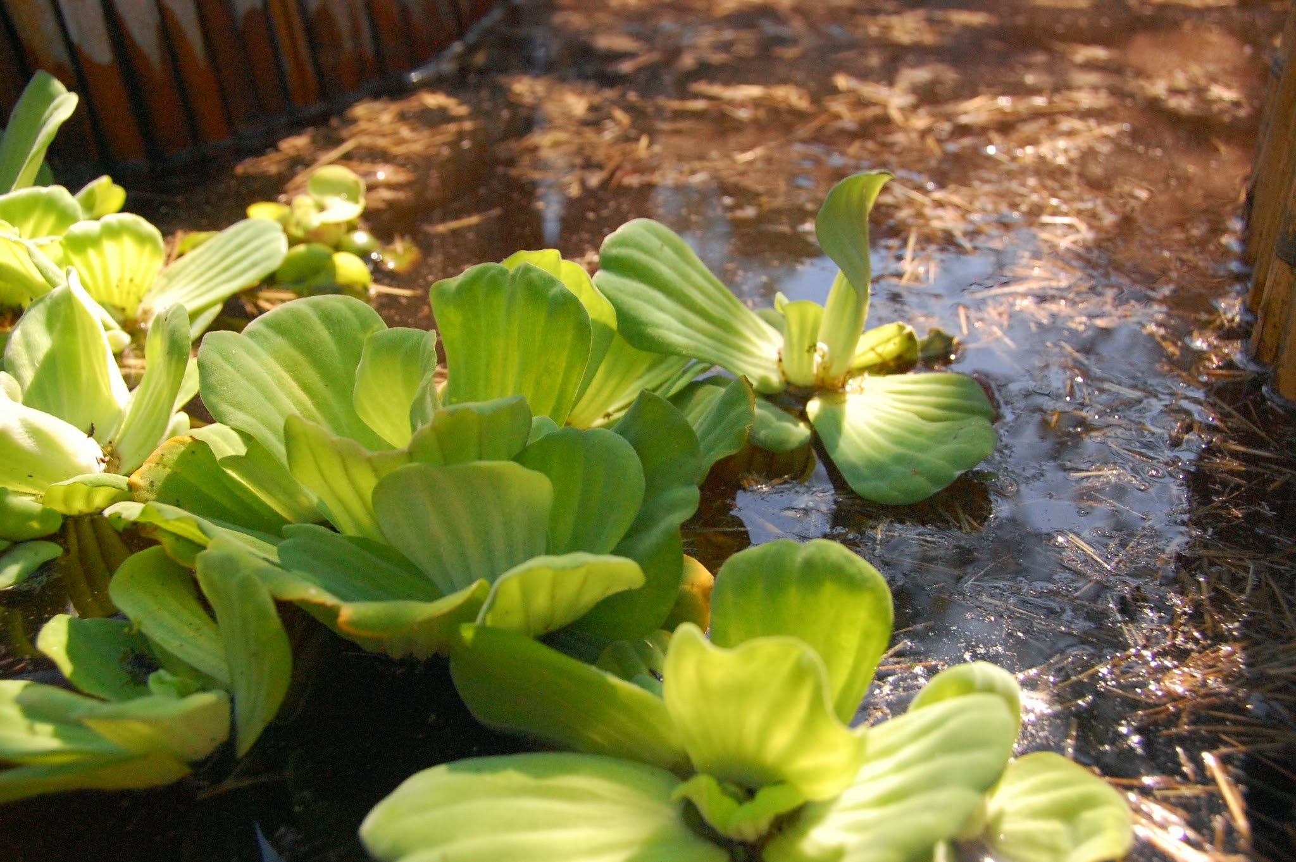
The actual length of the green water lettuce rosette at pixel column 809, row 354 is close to 14.1 centimeters.
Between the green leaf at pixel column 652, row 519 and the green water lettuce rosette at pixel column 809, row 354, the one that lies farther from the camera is the green water lettuce rosette.
